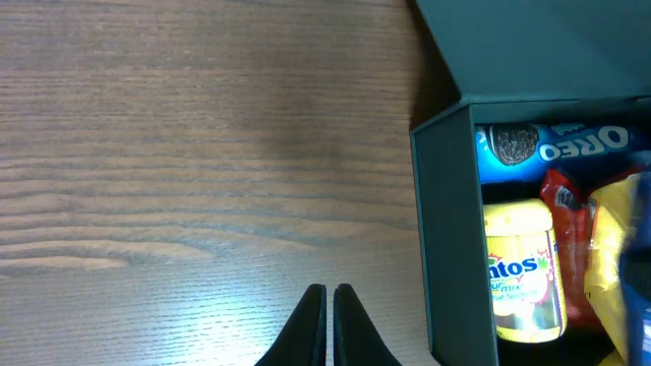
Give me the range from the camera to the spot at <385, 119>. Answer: It's roughly 0.267 meters from the lens.
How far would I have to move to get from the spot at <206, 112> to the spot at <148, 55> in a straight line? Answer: Looks like 0.060 meters.
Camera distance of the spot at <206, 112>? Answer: 0.247 meters.
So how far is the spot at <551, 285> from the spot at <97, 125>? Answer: Approximately 0.332 meters.
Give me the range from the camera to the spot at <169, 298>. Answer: Roughly 0.236 meters from the viewpoint.
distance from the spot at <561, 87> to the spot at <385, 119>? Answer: It comes to 0.119 meters.
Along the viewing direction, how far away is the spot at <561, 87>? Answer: 0.204 meters from the camera.
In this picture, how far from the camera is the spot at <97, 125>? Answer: It's about 0.236 meters away.
